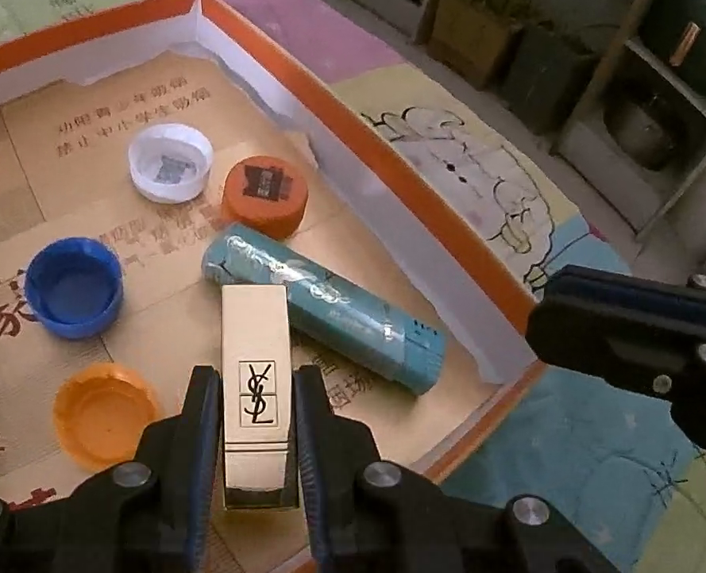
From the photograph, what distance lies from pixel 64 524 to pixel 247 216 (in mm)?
116

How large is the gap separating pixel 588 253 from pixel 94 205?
0.709 feet

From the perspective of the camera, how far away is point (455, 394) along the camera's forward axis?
15.9 centimetres

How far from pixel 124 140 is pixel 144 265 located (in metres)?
0.062

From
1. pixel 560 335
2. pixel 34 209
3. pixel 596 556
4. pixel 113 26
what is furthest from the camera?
pixel 113 26

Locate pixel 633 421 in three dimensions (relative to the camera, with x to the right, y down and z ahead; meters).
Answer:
(0.120, 0.057, 0.174)

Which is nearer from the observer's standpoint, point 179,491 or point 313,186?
point 179,491

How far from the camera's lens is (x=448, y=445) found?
0.139 meters

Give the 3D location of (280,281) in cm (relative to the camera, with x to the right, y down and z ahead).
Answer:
(-2.2, -0.2, 14.7)

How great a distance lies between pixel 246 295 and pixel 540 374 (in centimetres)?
8.8

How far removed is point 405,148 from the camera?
21.9 centimetres

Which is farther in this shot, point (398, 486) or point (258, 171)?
point (258, 171)

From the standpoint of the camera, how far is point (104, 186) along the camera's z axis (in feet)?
0.524

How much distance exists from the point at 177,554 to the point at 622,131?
1.269 m

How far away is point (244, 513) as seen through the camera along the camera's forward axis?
4.81 inches

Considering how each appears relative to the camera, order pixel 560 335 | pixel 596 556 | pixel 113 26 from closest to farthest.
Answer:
pixel 596 556
pixel 560 335
pixel 113 26

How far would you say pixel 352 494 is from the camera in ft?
0.261

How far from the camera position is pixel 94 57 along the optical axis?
0.185 m

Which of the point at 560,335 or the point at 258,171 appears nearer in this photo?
the point at 560,335

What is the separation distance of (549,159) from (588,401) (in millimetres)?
1113

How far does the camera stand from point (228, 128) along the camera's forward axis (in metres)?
0.189

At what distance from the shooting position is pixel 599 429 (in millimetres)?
169

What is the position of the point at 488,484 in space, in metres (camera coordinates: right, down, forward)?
(0.046, 0.064, 0.146)
